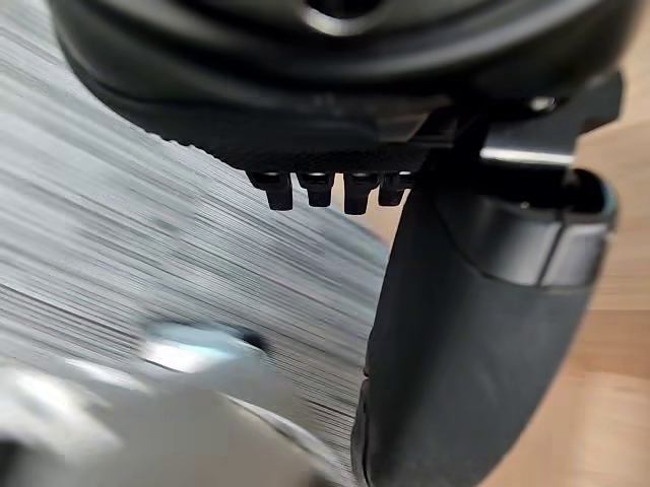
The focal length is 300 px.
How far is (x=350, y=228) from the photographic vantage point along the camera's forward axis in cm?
65.3

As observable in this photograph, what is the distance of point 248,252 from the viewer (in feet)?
1.927

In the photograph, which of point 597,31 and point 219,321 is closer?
point 597,31

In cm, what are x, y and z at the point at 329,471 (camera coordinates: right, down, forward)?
(-0.6, 12.9, 18.2)

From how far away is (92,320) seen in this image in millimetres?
499

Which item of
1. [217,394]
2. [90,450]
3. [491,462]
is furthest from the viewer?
[217,394]

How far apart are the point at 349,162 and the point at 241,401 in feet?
0.571

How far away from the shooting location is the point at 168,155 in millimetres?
573

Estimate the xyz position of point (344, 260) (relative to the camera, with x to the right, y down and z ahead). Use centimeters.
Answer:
(1.2, 0.5, 63.8)

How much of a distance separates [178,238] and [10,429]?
471mm

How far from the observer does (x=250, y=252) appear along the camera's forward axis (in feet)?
1.929

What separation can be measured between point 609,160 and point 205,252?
0.575 m

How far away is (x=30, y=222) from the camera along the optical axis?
496 mm

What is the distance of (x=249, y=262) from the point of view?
0.585 metres

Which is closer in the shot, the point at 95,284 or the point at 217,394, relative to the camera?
the point at 217,394

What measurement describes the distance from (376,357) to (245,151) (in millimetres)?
56

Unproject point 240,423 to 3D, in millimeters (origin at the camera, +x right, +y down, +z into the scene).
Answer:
(-54, 91, 166)

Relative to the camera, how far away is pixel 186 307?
542mm

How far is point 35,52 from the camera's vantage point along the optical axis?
1.756ft

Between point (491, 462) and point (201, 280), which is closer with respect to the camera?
point (491, 462)

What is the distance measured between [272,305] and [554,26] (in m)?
0.580

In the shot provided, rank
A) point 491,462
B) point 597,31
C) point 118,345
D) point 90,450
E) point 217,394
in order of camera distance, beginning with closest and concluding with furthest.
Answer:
point 597,31 → point 491,462 → point 90,450 → point 217,394 → point 118,345

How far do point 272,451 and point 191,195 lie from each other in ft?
1.735
